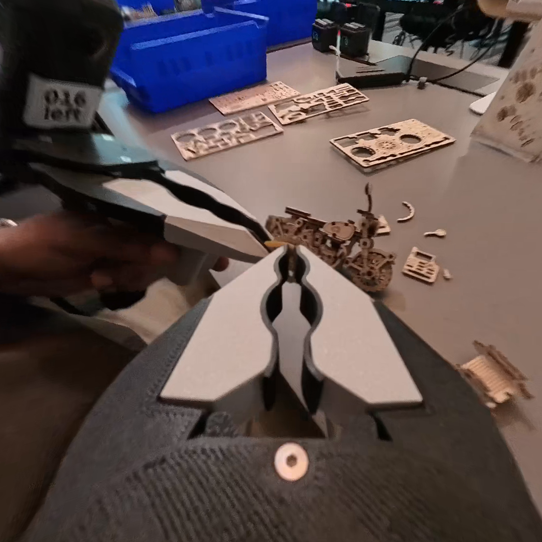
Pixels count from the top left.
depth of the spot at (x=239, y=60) The camera is 56.4 cm from the spot at (x=239, y=60).
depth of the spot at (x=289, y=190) The camera is 35.1 cm from the spot at (x=289, y=190).
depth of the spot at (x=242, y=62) The camera is 57.0 cm from the spot at (x=242, y=62).
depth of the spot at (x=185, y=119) The camera is 52.1 cm from the spot at (x=185, y=119).
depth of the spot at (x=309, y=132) The camera is 44.8 cm from the spot at (x=309, y=132).
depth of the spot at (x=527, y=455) The camera is 15.5 cm from the spot at (x=527, y=455).
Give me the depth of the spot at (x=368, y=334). I'd estimate 7.9 cm.
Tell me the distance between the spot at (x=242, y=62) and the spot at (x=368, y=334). roughly 66.8 cm
